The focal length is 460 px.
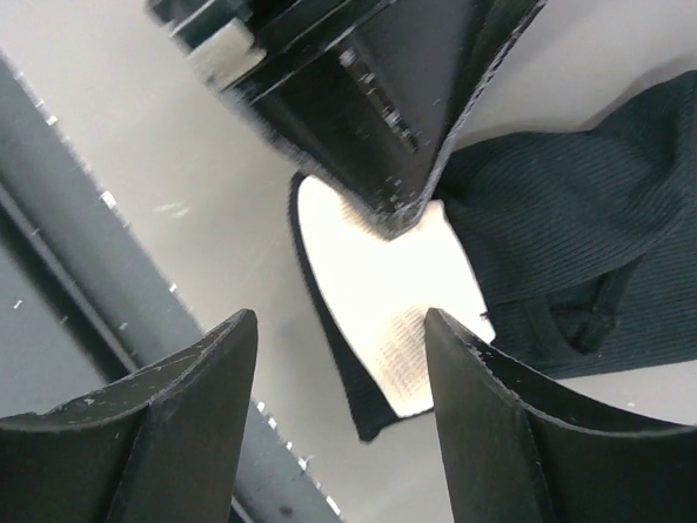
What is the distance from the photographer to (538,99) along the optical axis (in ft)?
0.536

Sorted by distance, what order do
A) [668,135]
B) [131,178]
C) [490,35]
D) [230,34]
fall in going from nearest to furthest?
[230,34]
[490,35]
[668,135]
[131,178]

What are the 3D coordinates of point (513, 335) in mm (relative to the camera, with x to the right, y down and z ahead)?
(57, 25, 158)

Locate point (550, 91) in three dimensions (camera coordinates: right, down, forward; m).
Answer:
(0.073, -0.061, 0.163)

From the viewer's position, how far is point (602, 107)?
16.4 cm

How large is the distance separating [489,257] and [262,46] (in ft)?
0.337

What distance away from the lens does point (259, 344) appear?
0.565 ft

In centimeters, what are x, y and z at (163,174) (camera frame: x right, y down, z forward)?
(-6.6, -3.1, 16.5)

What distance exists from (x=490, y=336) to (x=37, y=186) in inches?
6.86

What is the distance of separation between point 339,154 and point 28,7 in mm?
135

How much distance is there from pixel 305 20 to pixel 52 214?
14.4 centimetres

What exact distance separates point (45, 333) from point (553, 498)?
0.176 m

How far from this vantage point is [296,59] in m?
0.081

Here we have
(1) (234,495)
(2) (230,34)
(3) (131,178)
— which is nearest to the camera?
(2) (230,34)

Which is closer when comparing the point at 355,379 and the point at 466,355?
the point at 466,355

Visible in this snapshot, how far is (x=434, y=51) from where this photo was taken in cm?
9.8

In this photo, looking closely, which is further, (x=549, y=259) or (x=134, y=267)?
(x=134, y=267)

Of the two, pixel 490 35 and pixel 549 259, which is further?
pixel 549 259

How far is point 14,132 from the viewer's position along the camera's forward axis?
16.7cm

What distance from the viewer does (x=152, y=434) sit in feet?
0.226

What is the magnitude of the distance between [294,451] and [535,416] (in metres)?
0.127

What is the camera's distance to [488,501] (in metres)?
0.085

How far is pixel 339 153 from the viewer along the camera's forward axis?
111 millimetres
